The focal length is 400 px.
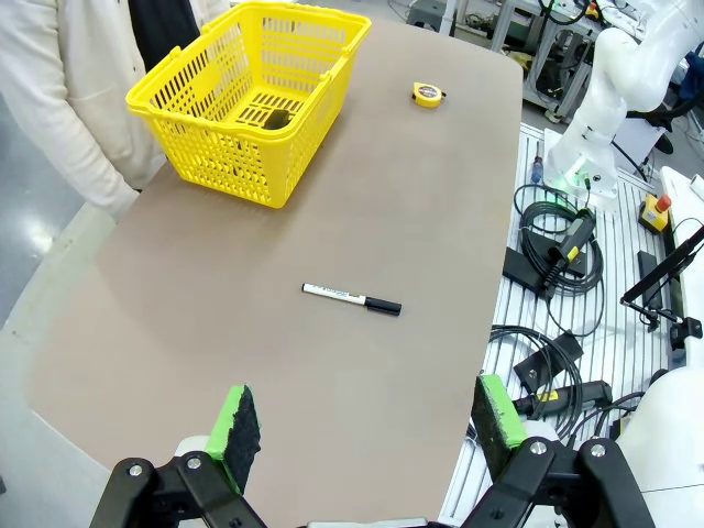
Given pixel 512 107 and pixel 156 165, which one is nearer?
pixel 156 165

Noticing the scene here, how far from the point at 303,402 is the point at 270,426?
5.1 cm

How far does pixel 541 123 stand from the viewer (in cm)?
221.6

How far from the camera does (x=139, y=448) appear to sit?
1.371 feet

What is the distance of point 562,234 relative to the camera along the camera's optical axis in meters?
0.826

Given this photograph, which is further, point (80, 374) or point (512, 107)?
point (512, 107)

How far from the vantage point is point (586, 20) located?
5.464ft

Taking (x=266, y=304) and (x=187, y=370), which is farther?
(x=266, y=304)

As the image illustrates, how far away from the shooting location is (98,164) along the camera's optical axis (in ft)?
1.775

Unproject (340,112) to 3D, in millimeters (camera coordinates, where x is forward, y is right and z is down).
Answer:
(716, -34, -327)

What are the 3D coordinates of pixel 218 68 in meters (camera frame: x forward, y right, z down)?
(0.591, -0.242, -0.370)

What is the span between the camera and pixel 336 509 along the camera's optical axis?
1.361 ft

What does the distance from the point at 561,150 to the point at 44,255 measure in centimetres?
212.8

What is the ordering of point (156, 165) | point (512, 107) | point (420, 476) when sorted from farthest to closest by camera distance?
point (512, 107), point (156, 165), point (420, 476)

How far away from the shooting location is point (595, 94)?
707 millimetres

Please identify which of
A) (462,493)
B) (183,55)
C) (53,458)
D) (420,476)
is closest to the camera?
(420,476)

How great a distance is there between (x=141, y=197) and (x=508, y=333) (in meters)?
0.696

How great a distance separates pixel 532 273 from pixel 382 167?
0.373 metres

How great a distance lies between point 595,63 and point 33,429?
7.215 feet

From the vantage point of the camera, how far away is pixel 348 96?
745 mm

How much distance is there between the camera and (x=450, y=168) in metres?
0.678

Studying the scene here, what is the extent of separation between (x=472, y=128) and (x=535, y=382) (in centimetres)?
50.7

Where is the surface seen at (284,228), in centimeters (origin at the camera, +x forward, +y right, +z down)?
(58.4, -11.1, -8.1)
